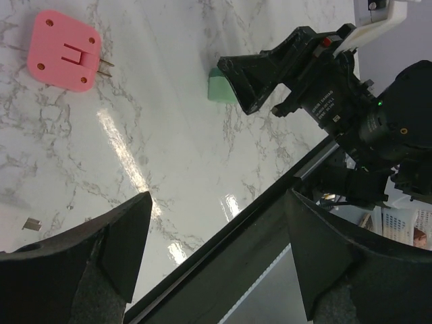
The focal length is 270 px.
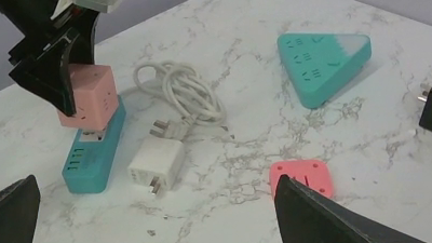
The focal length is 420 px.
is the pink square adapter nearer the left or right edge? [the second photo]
left
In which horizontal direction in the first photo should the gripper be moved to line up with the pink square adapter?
left
